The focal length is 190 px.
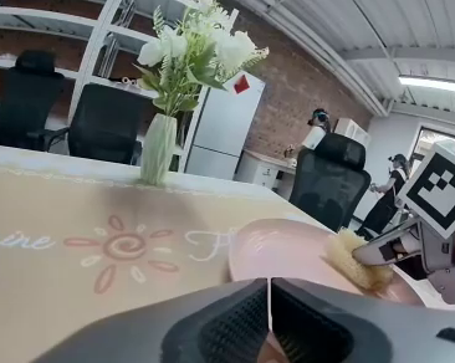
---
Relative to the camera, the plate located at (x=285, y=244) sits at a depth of 10 inches.
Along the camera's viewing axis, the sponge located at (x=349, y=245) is 9 inches out.
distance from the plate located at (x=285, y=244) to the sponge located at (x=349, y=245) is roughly 4 inches
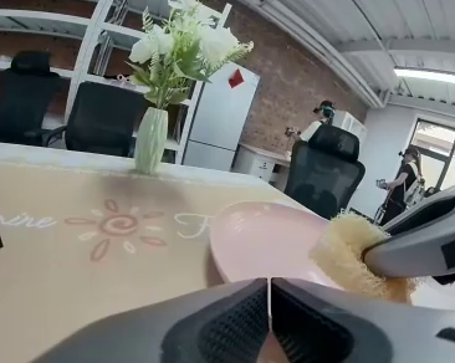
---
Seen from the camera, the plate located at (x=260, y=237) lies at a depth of 10 inches.
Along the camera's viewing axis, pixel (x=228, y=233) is 9 inches out.
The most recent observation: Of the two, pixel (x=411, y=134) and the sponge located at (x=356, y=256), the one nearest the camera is the sponge located at (x=356, y=256).
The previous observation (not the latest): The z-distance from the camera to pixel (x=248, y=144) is 105 inches.
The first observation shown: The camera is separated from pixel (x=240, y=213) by 14 inches.
